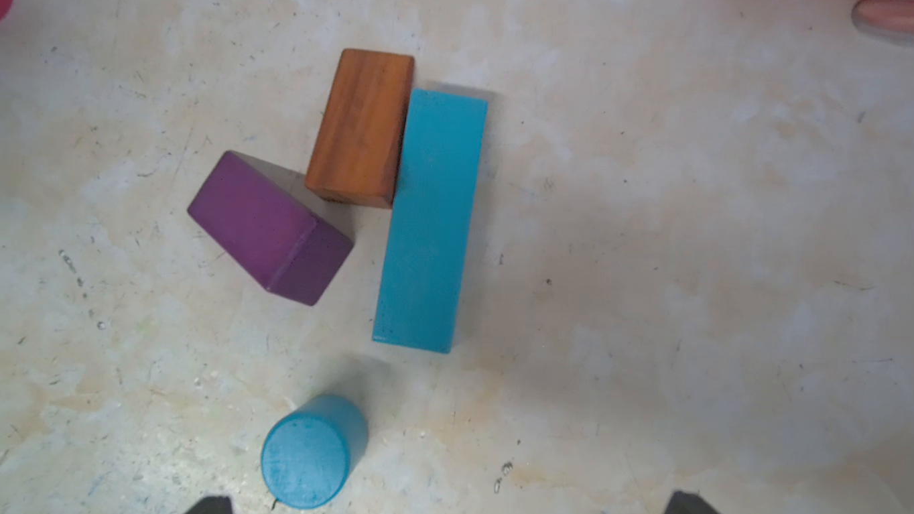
Q: Which way should you move, and how far in each direction, so you point directly at the teal bar at pixel (430,220) (cm)? Use a full sentence.
A: To aim the arm at the teal bar at pixel (430,220), jog it 1.0 cm to the left and 2.2 cm up.
Q: How far apart sideways are the gripper tips and the blue cylinder at pixel (313,451), and in what direction (cm)? Use a full sentence.
A: Taken left-right from the claw, the blue cylinder at pixel (313,451) is located 4.6 cm to the left.
Q: Report the distance the teal bar at pixel (430,220) lies ahead of the fingertips along the gripper's heading. (Unit: cm) Use a full sentence.
A: The teal bar at pixel (430,220) lies ahead of the gripper tips, along the gripper axis, by 9.1 cm.
